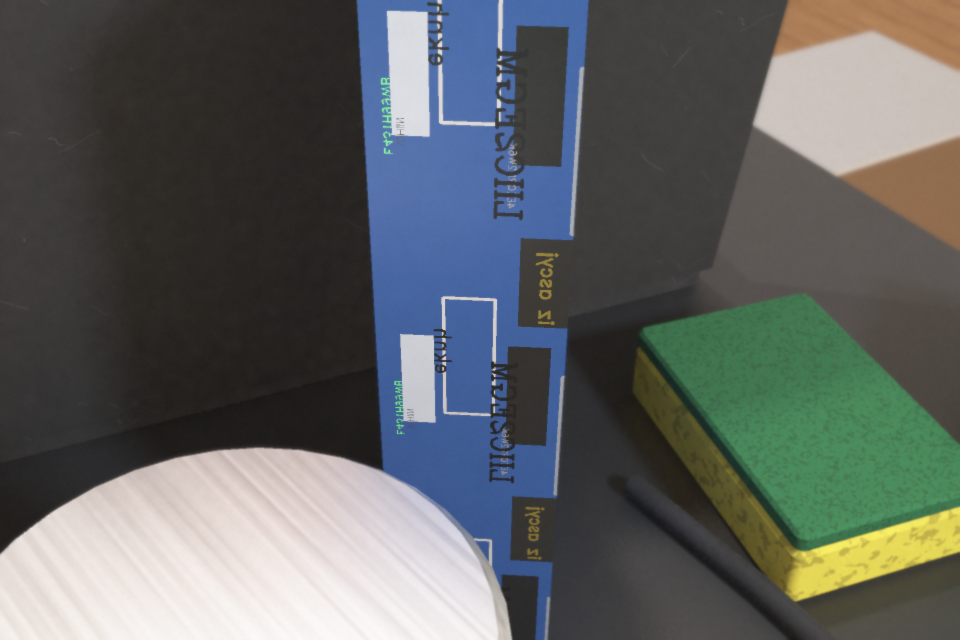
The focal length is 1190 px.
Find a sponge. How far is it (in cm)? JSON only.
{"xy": [802, 443], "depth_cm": 31.9}
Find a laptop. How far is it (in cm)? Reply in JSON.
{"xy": [256, 193], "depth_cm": 31.5}
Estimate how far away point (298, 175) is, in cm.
31.6
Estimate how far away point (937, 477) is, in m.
0.309
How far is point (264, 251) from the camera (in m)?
0.330
